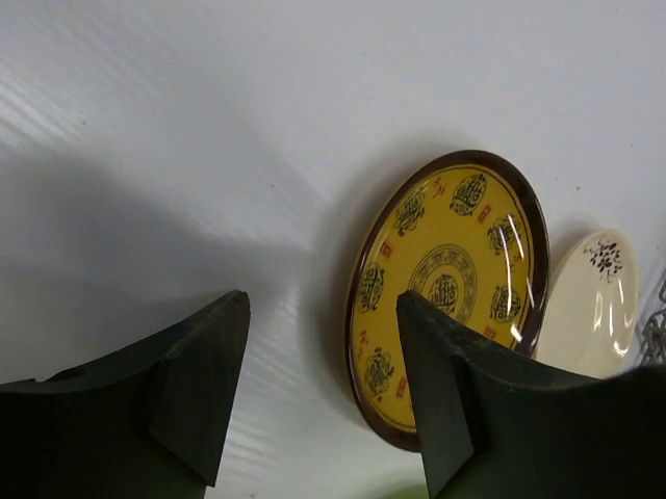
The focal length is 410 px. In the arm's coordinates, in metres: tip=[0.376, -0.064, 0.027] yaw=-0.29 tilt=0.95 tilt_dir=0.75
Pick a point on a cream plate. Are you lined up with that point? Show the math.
Cream plate: at (590, 309)
Going straight down, the gripper lands at: (299, 293)
Error right in the image ≈ 0.255 m
Error up in the image ≈ -0.044 m
Image right, in the arm's axes = (cos(yaw), sin(yaw)) = (cos(-0.29), sin(-0.29)) = (0.958, -0.286)
Image up, in the arm's axes = (-sin(yaw), cos(yaw)) = (0.286, 0.958)
Move = error right × image right + error up × image up = 0.255 × (0.958, -0.286) + (-0.044) × (0.286, 0.958) = (0.232, -0.115) m
New position = tip + move = (0.376, -0.064) + (0.232, -0.115) = (0.608, -0.179) m
Distance to move = √(0.232² + (-0.115)²) = 0.259 m
Lined up (within 0.02 m)? 0.259 ≥ 0.02, so no
